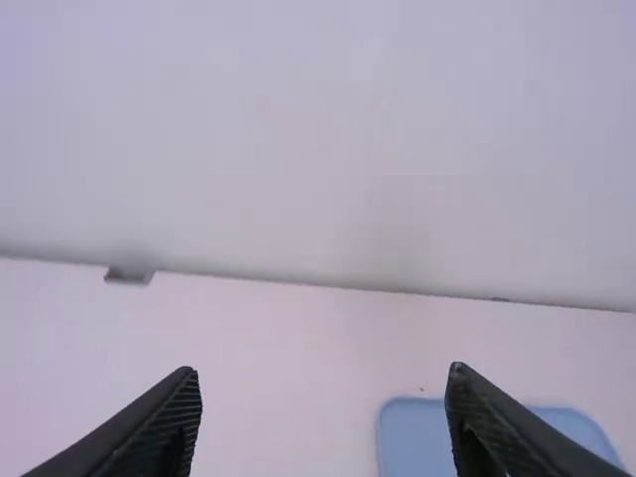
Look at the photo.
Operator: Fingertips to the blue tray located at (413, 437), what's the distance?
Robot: 0.390 m
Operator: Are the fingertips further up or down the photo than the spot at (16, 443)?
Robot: up
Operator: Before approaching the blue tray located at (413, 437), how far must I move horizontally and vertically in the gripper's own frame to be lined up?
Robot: 0.102 m to the right and 0.305 m down
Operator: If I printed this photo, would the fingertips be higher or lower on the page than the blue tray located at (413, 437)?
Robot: higher
